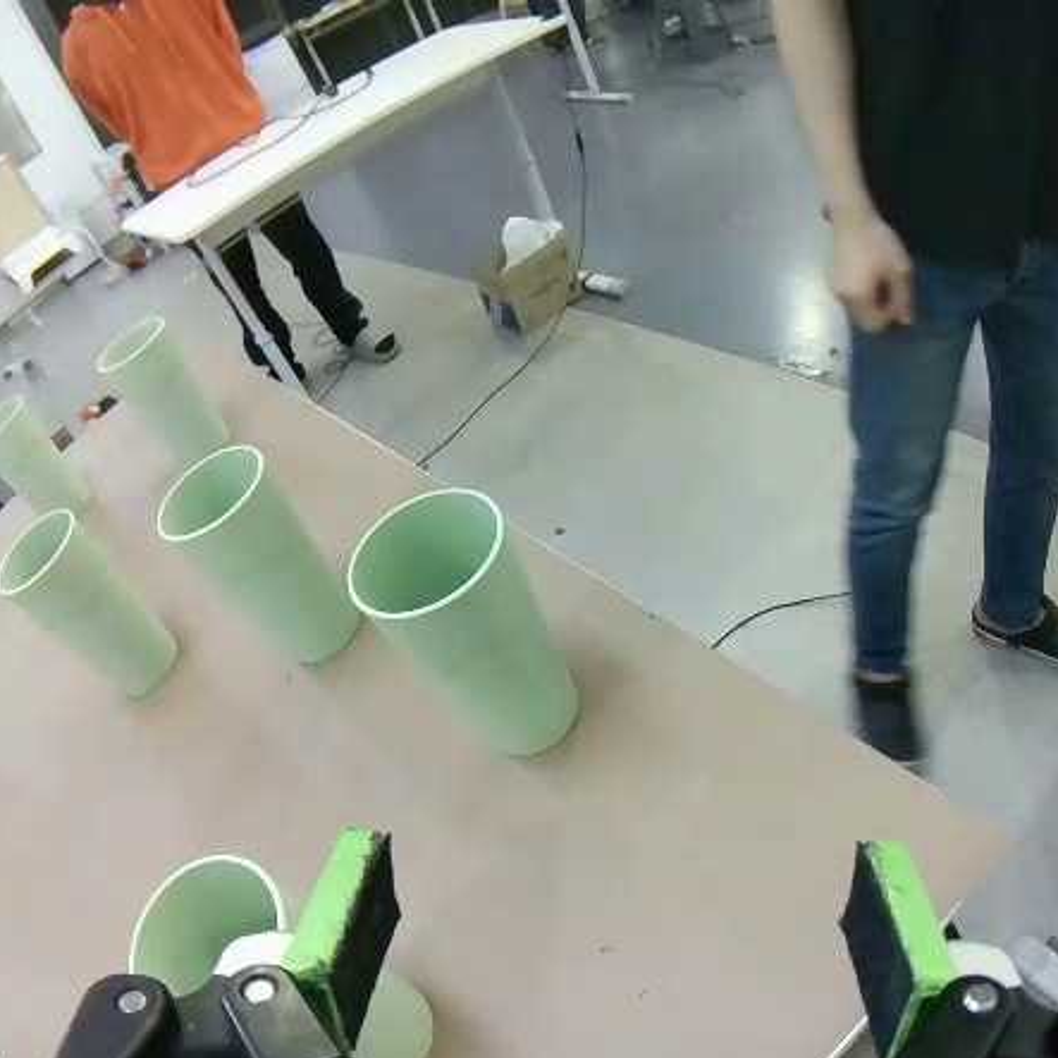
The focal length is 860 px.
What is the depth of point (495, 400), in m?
2.486
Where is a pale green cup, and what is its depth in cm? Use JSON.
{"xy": [474, 598], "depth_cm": 41.9}
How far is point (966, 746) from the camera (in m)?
1.402
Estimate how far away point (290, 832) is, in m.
0.558
